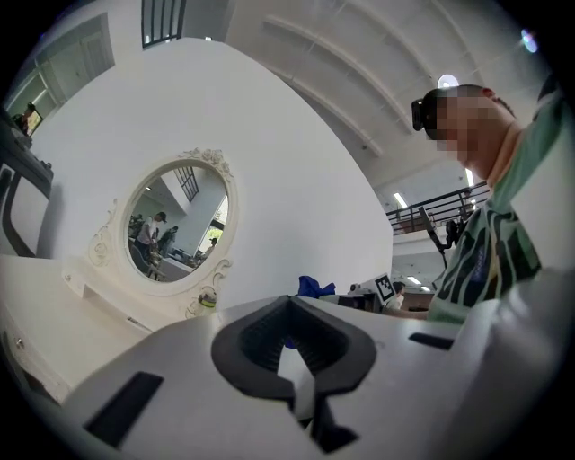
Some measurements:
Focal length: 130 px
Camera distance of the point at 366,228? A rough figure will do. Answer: 1.06 m.
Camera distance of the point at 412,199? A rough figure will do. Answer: 4.12 m.
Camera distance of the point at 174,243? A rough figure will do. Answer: 0.49 m.
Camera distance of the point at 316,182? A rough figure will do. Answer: 0.88 m.
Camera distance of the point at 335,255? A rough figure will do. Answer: 0.84 m.
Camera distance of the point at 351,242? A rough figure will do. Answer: 0.94 m.
